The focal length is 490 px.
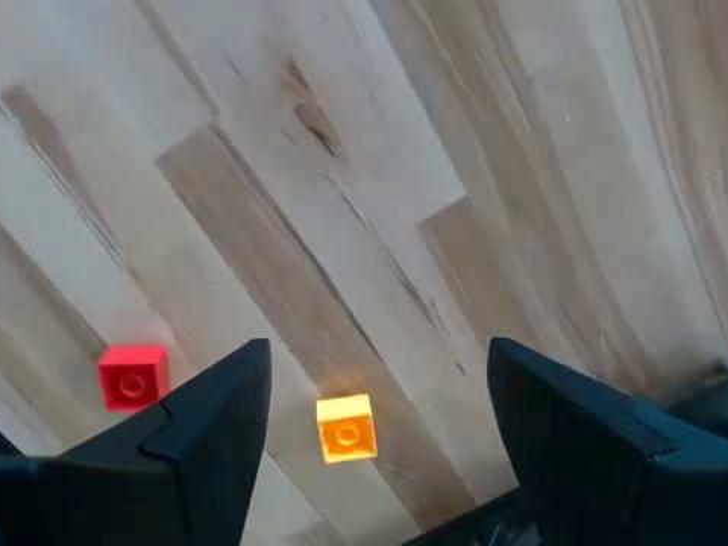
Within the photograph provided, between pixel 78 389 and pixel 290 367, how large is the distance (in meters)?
0.128

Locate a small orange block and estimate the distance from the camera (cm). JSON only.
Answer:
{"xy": [348, 428], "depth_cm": 28.7}

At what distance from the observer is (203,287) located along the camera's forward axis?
273 millimetres

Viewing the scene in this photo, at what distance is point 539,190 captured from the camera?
274 millimetres

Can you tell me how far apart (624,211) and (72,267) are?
1.010ft

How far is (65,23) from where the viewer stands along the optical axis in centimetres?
22.2

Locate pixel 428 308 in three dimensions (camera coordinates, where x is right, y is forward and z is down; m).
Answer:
(0.037, 0.291, 0.021)

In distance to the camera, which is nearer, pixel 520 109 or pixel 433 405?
pixel 520 109

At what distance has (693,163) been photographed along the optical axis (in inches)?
10.92

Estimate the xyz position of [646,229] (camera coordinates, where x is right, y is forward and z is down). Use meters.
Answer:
(0.161, 0.288, -0.025)

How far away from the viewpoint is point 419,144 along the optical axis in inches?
10.20

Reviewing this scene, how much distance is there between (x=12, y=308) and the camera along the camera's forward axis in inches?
10.42

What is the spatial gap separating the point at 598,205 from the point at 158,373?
0.260 metres

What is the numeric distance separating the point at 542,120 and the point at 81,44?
23.1 cm

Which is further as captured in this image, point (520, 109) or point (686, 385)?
point (686, 385)

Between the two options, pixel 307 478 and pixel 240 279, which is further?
pixel 307 478

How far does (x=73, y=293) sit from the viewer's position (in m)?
0.265

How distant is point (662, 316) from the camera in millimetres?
309
